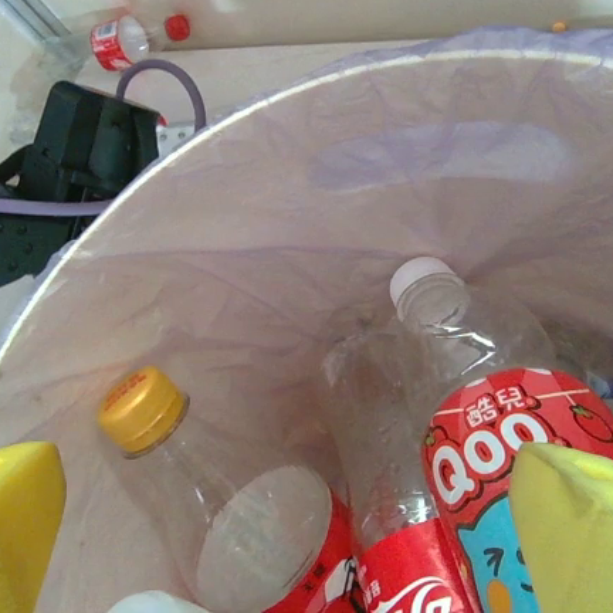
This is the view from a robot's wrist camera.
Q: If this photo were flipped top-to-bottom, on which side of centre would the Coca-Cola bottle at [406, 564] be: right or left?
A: Right
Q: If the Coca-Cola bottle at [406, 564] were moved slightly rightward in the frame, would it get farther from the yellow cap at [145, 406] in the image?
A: Yes
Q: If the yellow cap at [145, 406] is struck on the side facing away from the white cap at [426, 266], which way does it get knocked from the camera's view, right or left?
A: Right
